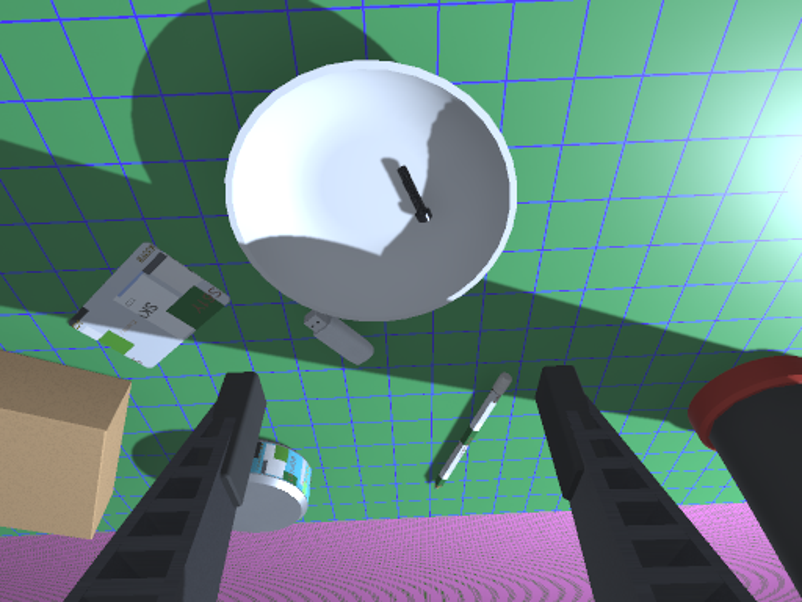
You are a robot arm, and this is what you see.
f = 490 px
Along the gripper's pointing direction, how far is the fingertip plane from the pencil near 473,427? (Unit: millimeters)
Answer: 124
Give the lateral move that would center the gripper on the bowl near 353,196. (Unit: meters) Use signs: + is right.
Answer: -0.021
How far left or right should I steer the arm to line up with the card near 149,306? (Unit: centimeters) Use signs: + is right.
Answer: -14.2
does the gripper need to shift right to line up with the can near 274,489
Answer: Nope.
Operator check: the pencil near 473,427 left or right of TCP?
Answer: right
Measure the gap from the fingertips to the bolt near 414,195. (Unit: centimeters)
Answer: 12.2
